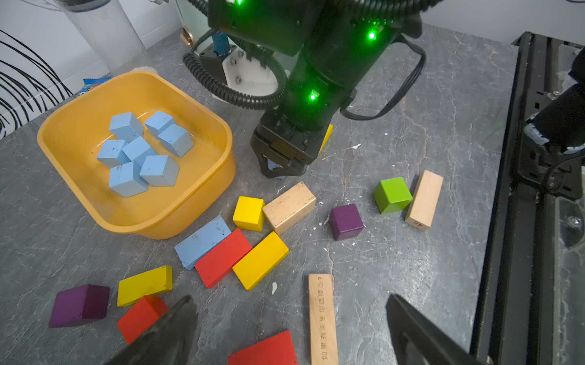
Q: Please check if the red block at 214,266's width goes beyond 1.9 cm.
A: Yes.
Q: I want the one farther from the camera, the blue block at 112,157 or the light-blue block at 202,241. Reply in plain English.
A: The blue block is farther.
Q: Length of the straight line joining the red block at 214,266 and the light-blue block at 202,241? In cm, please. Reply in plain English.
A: roughly 3.3 cm
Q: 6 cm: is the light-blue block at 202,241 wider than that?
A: No.
